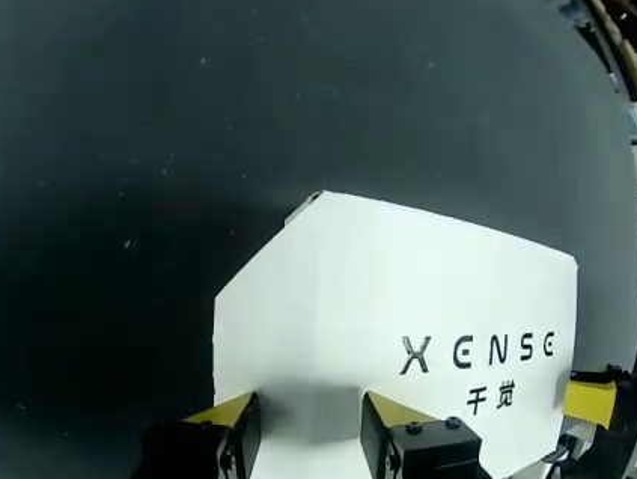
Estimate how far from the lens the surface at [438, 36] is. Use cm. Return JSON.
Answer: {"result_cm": 20.5}
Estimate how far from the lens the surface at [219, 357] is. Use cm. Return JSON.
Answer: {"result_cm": 11.7}
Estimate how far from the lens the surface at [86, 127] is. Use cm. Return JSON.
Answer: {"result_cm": 12.4}
